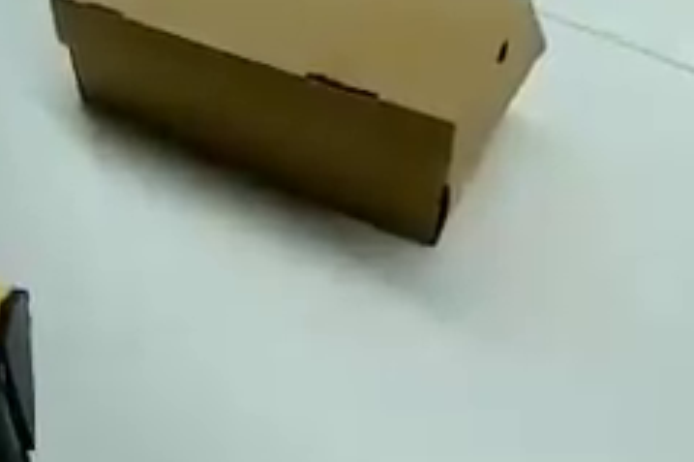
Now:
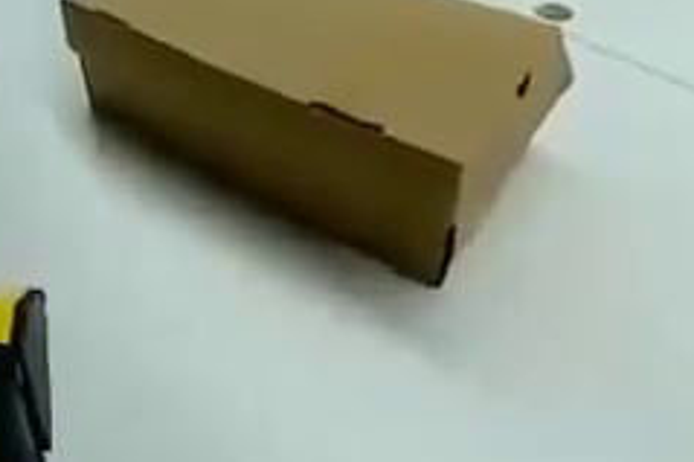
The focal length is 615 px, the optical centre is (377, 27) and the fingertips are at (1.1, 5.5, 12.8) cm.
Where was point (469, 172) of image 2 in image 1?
[460, 132]
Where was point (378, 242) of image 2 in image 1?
[372, 208]
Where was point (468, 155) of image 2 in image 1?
[458, 116]
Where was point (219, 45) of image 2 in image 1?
[209, 27]
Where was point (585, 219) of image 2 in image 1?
[564, 180]
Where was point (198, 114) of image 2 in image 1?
[191, 96]
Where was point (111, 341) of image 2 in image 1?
[109, 322]
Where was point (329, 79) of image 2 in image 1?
[320, 53]
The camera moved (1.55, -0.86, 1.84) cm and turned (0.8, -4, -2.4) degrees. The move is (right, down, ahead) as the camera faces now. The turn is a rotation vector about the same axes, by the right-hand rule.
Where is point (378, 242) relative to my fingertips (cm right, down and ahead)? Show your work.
Match in image 1: (372, 208)
Lens distortion: small
Without the rotation = (372, 208) rotated by (-0.8, 4, 2.4) degrees = (407, 218)
Parallax in x = 407 − 378 = 29 px
Pixels from centre = 407 − 377 = 30 px
Depth = (focal length × move right − pixels from centre × move ahead) ÷ parallax = (615 × 1.55 − 30 × 1.84) ÷ 29 = (953.25 − 55.2) ÷ 29 = 898.05 ÷ 29 = 31.0 cm
Right of the camera ≈ 0.1 cm
Down from the camera ≈ 11.4 cm
Offset = (right, down, depth) − fingertips = (0.1, 11.4, 31.0) − (1.1, 5.5, 12.8) = (-1.0, 5.9, 18.2) cm
Would closing now pinch that exact spot? no
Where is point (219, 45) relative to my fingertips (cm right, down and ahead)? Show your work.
Match in image 1: (209, 27)
Lens distortion: small
Without the rotation = (209, 27) rotated by (-0.8, 4, 2.4) degrees = (254, 29)
Parallax in x = 254 − 219 = 35 px
Pixels from centre = 254 − 377 = -123 px
Depth = (focal length × move right − pixels from centre × move ahead) ÷ parallax = (615 × 1.55 − (-123) × 1.84) ÷ 35 = (953.25 − (-226.32)) ÷ 35 = 1179.57 ÷ 35 = 33.7 cm
Right of the camera ≈ -8.9 cm
Down from the camera ≈ 1.0 cm
Offset = (right, down, depth) − fingertips = (-8.9, 1.0, 33.7) − (1.1, 5.5, 12.8) = (-10.0, -4.5, 20.9) cm
Would closing now pinch that exact spot? no
